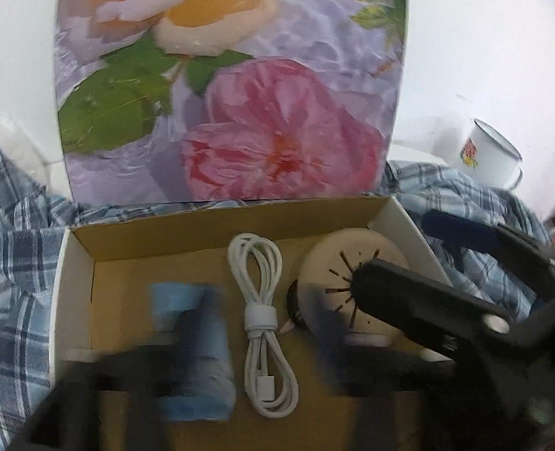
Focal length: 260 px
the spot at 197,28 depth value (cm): 13.7
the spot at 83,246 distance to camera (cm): 13.4
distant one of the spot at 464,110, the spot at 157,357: spot at 464,110
